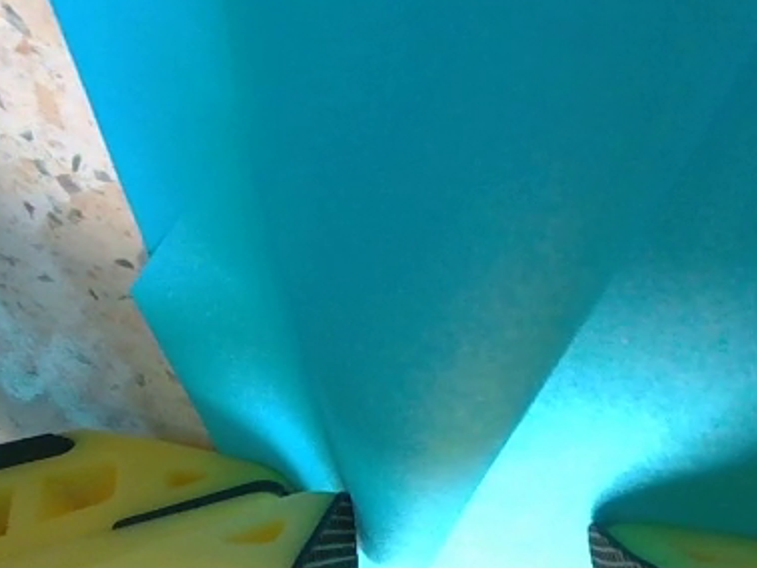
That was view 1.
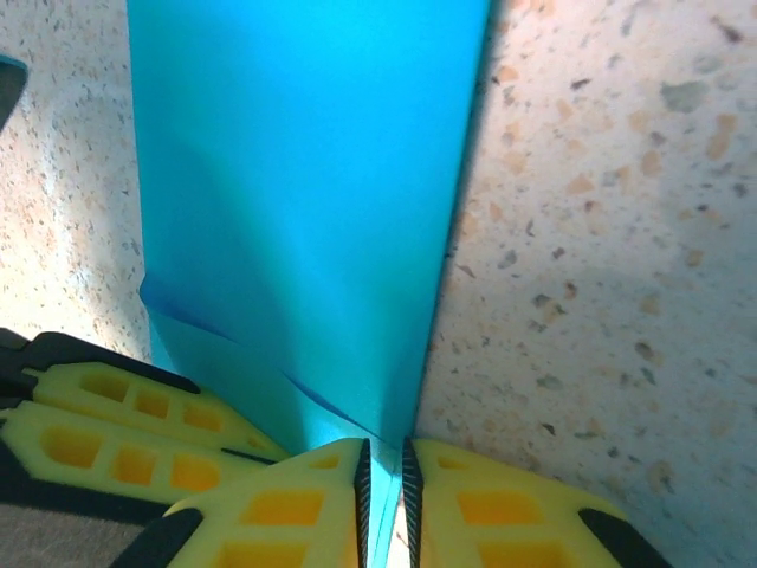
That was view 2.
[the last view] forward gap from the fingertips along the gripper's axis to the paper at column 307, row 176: 21 millimetres
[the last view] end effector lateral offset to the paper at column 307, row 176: Left: 15 millimetres
